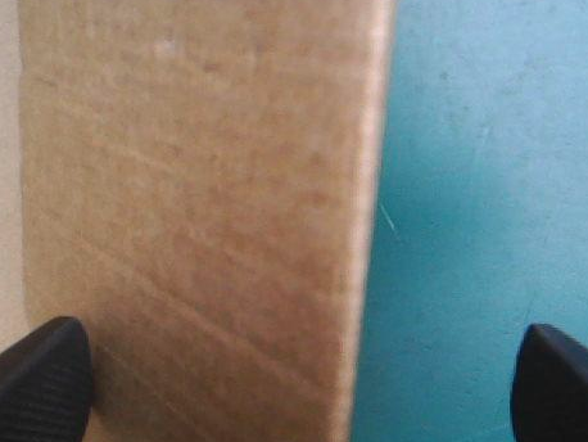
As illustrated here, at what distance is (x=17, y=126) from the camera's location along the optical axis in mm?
180

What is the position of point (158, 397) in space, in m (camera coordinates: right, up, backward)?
(-0.023, -0.030, -0.110)

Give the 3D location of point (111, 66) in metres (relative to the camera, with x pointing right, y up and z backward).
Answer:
(-0.032, 0.027, -0.111)

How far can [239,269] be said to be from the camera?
87 mm

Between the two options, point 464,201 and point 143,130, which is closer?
point 143,130

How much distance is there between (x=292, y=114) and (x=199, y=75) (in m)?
0.020

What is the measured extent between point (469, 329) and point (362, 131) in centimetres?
13.2

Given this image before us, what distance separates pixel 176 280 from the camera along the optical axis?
101 mm

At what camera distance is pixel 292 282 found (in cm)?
7.9

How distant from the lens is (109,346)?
0.408 ft

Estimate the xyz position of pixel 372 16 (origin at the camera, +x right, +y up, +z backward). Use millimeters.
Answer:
(8, 21, -65)

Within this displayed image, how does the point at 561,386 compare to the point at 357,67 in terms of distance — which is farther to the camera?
the point at 561,386

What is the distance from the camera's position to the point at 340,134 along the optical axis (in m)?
0.070

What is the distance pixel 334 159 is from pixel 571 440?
64 mm

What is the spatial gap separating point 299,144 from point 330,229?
1.1 centimetres

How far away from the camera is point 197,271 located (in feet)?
0.314

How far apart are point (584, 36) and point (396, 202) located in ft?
0.212

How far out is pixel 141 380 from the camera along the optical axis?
4.50 inches

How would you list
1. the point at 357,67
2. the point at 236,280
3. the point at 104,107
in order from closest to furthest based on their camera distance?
the point at 357,67, the point at 236,280, the point at 104,107

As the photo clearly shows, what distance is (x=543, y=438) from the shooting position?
11.0 cm

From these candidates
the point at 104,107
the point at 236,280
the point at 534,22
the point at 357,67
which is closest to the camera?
the point at 357,67
